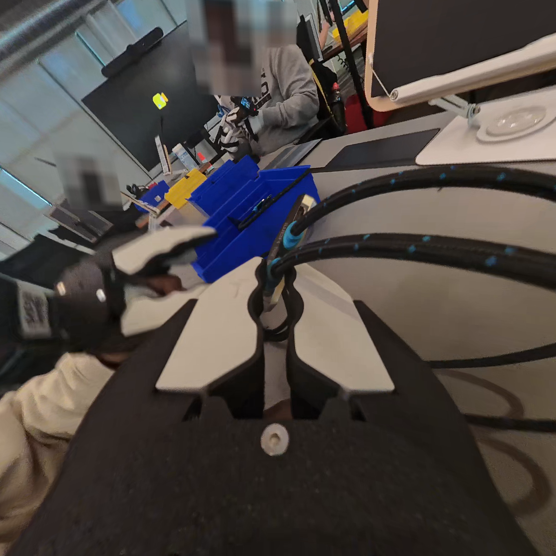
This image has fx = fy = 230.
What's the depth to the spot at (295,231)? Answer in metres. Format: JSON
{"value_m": 0.11}
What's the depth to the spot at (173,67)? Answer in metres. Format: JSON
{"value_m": 3.04}
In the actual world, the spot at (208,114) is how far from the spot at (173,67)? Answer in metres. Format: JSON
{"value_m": 0.62}
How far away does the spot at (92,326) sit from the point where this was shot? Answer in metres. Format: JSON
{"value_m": 0.19}
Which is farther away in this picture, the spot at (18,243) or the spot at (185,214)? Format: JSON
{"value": "spot at (18,243)"}
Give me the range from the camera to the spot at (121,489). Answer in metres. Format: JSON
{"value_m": 0.04}
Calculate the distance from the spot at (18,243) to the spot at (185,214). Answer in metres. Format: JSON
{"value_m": 4.53}
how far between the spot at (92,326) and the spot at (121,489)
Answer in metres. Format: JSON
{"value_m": 0.19}
